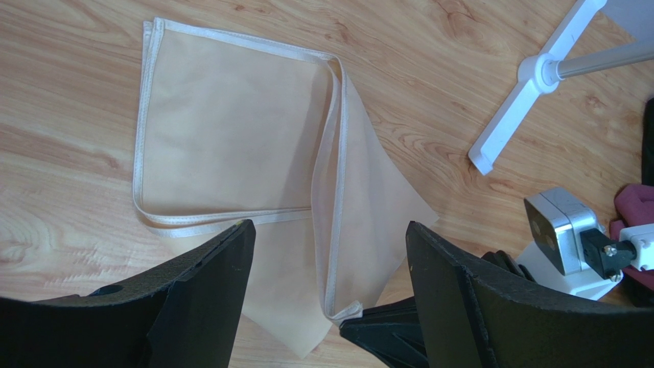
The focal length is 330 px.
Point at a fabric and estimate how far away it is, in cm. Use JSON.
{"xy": [259, 151], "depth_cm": 33.9}
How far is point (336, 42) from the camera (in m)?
0.37
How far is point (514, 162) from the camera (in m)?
0.48
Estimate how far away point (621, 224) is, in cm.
56.5
